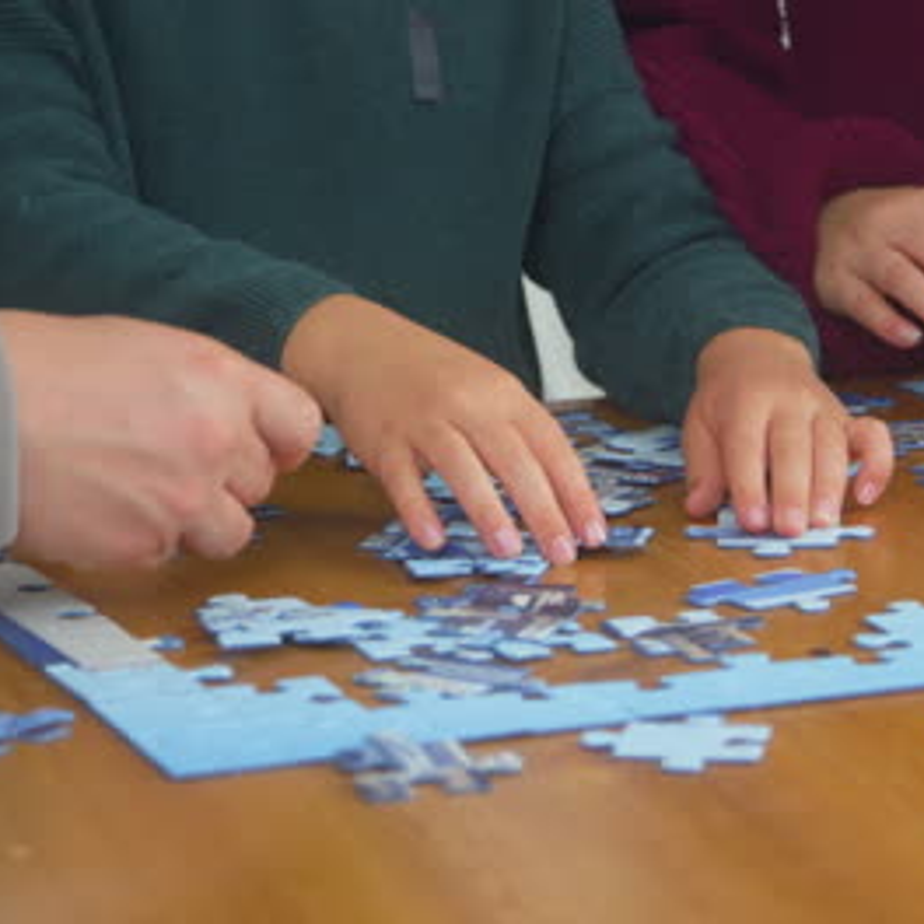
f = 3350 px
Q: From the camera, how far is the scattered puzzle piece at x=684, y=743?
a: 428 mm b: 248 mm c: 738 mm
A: c
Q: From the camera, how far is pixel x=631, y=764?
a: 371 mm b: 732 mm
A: b
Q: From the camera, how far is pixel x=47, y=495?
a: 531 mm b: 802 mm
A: b
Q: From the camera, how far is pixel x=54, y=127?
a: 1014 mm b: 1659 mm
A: a
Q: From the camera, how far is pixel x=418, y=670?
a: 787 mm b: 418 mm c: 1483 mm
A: a
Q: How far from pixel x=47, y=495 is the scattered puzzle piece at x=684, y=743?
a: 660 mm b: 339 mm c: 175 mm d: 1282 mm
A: c
